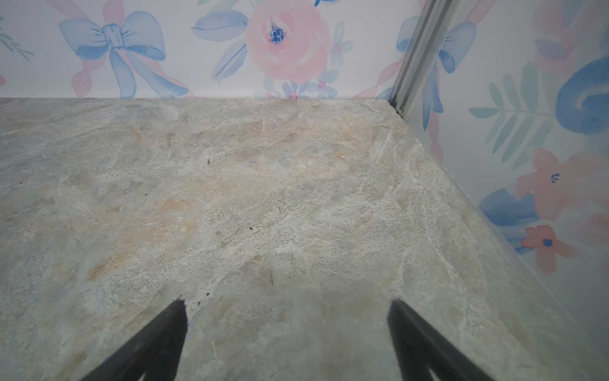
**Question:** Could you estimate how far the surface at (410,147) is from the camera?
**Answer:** The distance between the lens and the surface at (410,147) is 309 millimeters.

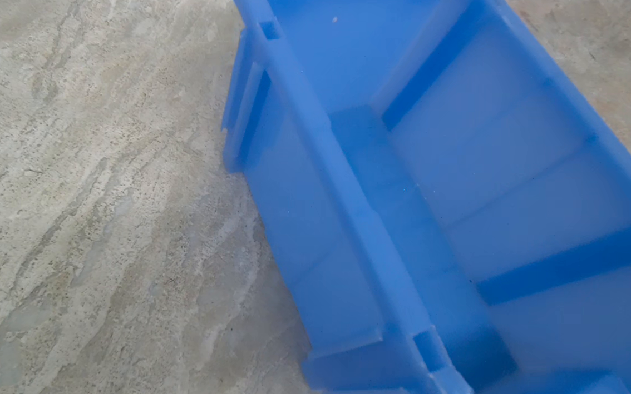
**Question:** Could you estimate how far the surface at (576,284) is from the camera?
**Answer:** The distance between the lens and the surface at (576,284) is 235 millimeters.

